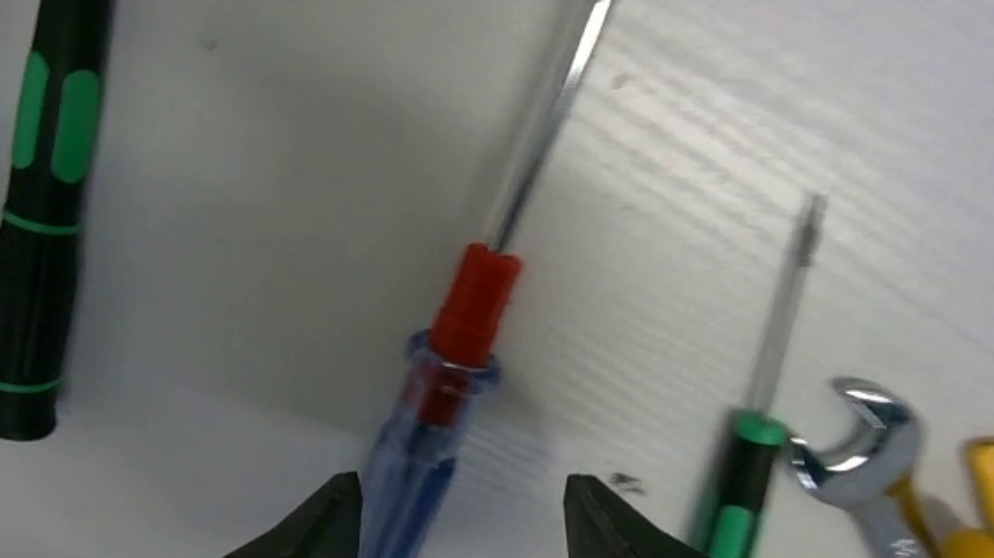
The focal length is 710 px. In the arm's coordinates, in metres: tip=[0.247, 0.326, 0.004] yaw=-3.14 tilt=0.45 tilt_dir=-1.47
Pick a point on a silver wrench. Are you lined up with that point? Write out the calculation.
Silver wrench: at (866, 455)
Where the gripper would land: (462, 474)
Error right in the image ≈ 0.093 m
Error up in the image ≈ 0.001 m
Image right, in the arm's axes = (cos(yaw), sin(yaw)) = (cos(-3.14), sin(-3.14)) = (-1.000, -0.002)
Image up, in the arm's axes = (-sin(yaw), cos(yaw)) = (0.002, -1.000)
Move = error right * image right + error up * image up = 0.093 * (-1.000, -0.002) + 0.001 * (0.002, -1.000) = (-0.093, -0.001) m
New position = tip + move = (0.247, 0.326) + (-0.093, -0.001) = (0.154, 0.325) m
Length of the move = sqrt((-0.093)^2 + (-0.001)^2) = 0.093 m
Lined up (within 0.02 m)? 0.093 >= 0.02, so no
